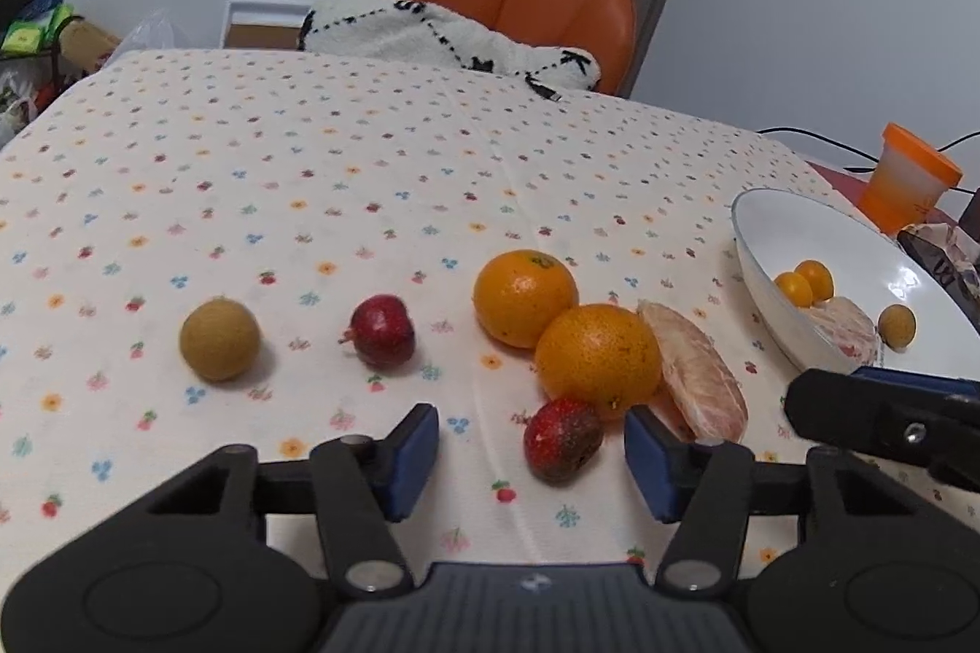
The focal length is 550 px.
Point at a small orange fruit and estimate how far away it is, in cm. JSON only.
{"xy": [525, 286], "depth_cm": 19.4}
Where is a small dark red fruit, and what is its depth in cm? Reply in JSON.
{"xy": [566, 434], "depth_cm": 15.7}
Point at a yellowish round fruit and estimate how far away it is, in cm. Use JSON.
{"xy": [221, 332], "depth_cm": 14.8}
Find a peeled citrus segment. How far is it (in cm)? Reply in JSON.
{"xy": [707, 395], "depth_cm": 18.3}
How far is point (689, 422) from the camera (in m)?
0.177
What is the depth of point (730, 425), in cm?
17.8
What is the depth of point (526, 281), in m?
0.195
